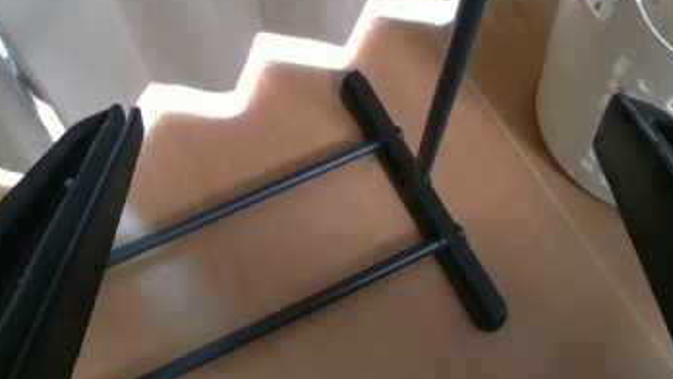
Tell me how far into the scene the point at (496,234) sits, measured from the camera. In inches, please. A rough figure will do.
34 inches
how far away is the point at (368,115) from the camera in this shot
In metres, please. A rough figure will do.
0.91 metres
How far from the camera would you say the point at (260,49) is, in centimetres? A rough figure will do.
97 centimetres
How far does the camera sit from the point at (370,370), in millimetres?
787 millimetres
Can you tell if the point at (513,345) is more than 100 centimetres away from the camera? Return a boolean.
False
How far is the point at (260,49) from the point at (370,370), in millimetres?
496 millimetres
